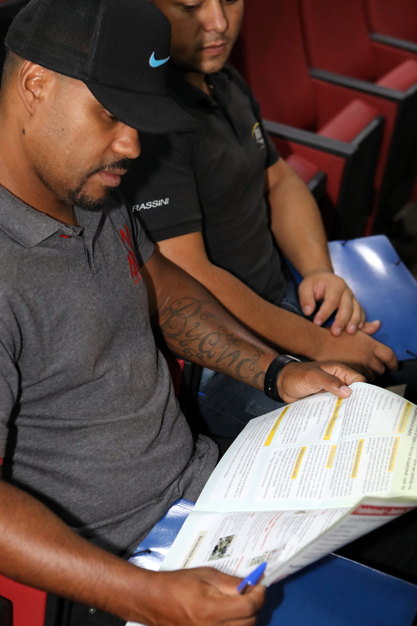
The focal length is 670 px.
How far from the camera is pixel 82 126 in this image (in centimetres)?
82

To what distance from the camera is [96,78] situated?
0.78m

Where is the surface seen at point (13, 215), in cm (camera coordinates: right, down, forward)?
(-24, -12, 82)

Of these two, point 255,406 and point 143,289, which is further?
point 255,406

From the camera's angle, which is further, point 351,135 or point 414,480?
point 351,135

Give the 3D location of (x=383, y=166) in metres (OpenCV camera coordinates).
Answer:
(0.63, -0.53, 2.42)

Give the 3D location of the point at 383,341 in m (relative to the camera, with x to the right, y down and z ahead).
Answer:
(0.38, 0.06, 1.47)

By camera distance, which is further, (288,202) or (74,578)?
(288,202)

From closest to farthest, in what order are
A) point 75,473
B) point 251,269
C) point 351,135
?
point 75,473
point 251,269
point 351,135

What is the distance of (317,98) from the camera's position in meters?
2.54

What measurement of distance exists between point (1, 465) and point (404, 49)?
2.68 meters

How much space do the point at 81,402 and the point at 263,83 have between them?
1.70 metres

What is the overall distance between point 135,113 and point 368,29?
8.44ft

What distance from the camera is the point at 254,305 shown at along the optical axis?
141 centimetres

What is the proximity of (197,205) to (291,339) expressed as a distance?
1.14 ft

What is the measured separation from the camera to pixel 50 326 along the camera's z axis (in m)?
0.85

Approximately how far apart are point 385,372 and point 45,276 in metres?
0.96

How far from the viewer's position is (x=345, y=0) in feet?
9.12

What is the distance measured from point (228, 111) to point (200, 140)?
424 mm

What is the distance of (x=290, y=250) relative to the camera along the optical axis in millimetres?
1653

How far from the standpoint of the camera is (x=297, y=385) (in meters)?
1.13

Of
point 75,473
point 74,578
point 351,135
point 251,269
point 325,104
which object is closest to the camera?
point 74,578

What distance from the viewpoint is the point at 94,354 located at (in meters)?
0.90
